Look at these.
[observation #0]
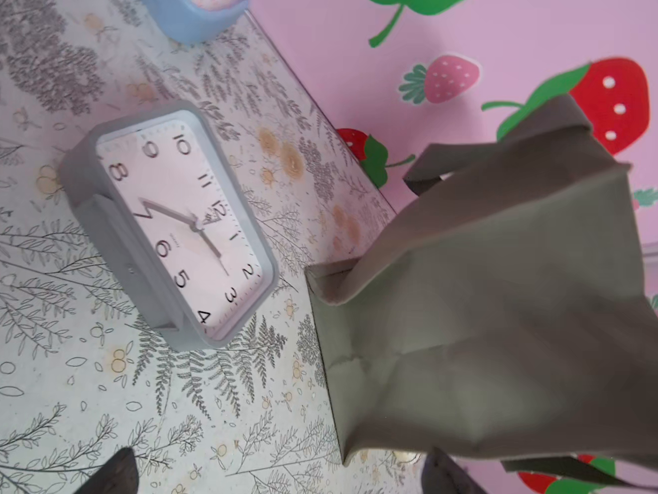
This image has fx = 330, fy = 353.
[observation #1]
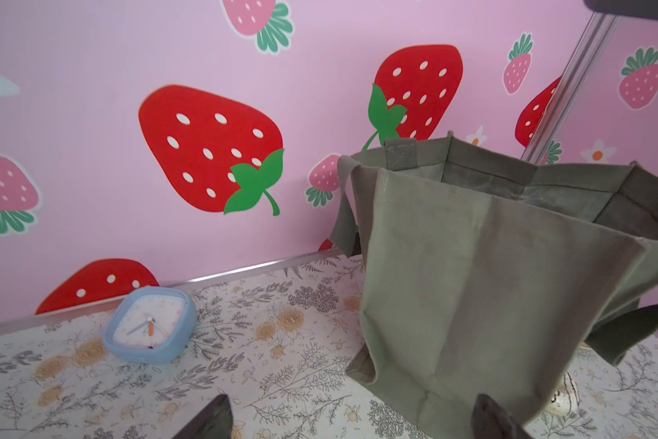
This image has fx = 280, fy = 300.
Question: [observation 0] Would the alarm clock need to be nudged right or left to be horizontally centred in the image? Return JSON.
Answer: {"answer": "right"}

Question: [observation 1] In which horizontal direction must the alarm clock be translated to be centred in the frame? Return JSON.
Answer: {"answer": "right"}

